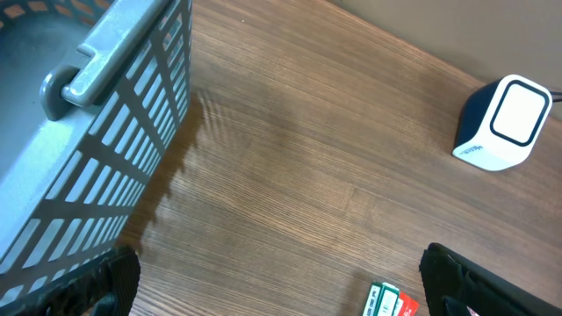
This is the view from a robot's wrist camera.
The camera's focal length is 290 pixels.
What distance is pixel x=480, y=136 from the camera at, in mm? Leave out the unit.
406
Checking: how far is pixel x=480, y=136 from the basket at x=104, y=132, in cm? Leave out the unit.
45.8
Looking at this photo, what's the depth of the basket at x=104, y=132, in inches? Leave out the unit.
5.8
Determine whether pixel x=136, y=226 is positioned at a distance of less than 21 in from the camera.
Yes
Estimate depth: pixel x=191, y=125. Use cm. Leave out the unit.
38.9
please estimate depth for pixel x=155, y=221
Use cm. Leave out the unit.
35.4
